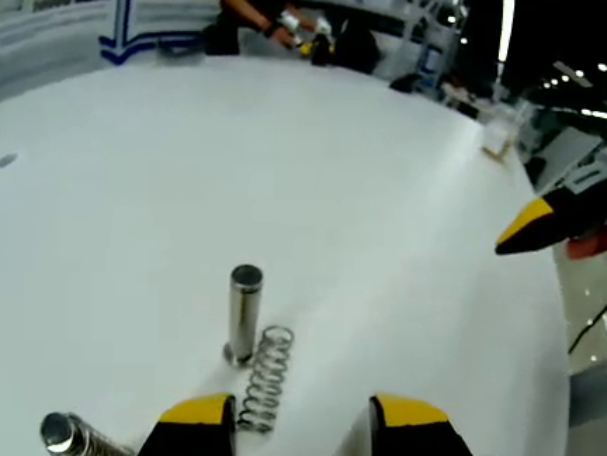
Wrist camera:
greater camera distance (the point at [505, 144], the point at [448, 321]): The point at [505, 144].
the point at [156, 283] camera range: 153 millimeters.
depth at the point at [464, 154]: 561 millimeters.
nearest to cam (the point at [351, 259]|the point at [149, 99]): The point at [351, 259].
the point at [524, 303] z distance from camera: 211 millimeters.
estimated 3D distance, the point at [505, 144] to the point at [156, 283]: 792 millimeters.
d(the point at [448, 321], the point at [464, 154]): 508 millimeters.
